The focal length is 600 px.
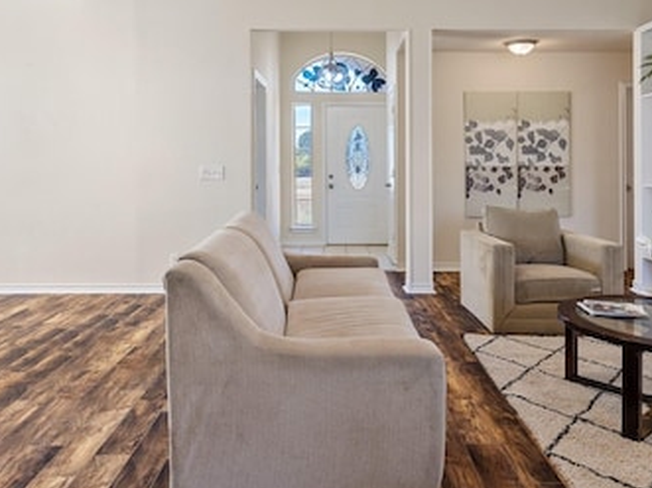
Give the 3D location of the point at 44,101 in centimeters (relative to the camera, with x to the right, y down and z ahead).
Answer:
(-246, -127, 534)

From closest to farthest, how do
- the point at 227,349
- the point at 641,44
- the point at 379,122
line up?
the point at 227,349
the point at 641,44
the point at 379,122

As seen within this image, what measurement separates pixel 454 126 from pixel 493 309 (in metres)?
3.01

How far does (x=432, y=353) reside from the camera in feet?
6.33

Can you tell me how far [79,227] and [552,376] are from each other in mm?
4159

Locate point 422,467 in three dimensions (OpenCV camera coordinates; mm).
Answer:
(312, 702, 1963)

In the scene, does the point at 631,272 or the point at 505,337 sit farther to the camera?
the point at 631,272

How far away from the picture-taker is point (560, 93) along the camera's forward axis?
6313 mm

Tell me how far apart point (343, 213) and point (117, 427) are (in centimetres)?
599

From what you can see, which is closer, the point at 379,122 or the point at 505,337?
the point at 505,337

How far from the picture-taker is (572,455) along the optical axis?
7.75 ft

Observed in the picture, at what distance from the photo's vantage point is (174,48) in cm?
521

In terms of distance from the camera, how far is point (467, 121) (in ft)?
20.9

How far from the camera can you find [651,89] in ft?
15.5

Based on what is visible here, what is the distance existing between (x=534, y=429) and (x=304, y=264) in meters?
1.84

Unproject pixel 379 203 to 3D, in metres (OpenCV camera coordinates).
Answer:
(0.78, -0.59, 8.54)

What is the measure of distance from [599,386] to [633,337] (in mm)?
712

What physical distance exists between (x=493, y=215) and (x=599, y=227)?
268 cm

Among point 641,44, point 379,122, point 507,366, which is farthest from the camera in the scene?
point 379,122

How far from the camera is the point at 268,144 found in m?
7.45

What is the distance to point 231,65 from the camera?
521cm

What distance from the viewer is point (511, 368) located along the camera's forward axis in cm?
333

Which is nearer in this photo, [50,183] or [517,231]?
[517,231]
